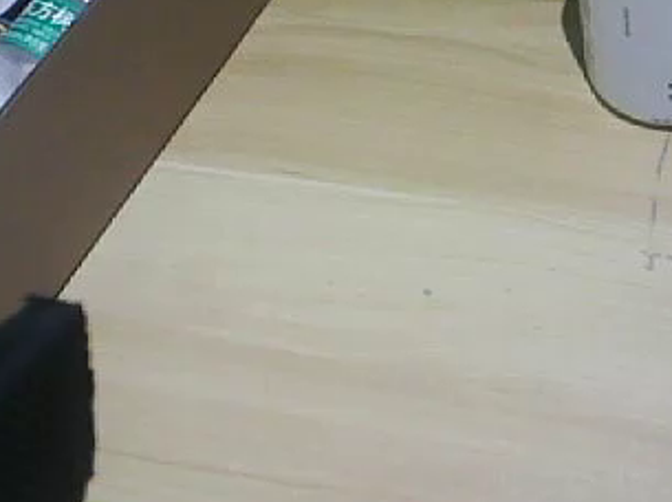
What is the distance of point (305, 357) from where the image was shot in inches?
14.78

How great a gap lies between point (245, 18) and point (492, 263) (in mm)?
164

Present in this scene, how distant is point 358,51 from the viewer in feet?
1.460

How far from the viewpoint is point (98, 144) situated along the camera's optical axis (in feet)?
1.325

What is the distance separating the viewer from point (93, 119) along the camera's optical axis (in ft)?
1.303

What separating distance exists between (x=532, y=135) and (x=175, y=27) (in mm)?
144

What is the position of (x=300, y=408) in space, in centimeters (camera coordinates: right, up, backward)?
(-1.1, -5.2, -36.6)

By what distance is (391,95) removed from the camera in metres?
0.427

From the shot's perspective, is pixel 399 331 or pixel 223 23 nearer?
pixel 399 331

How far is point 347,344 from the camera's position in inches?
14.71

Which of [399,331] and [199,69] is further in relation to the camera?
[199,69]

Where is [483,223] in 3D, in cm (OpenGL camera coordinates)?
(5.3, 1.0, -38.5)

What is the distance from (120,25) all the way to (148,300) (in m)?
0.101

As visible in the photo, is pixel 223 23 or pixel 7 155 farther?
pixel 223 23

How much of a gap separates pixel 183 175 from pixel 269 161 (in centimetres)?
3.5

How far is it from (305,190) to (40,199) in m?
0.095

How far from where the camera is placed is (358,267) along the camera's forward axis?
38.9 centimetres

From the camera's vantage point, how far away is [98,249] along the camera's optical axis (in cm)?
42.3

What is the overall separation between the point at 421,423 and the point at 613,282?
0.258 ft

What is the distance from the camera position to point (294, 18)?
1.524 ft

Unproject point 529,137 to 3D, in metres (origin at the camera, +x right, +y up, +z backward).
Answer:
(0.072, 0.042, -0.399)
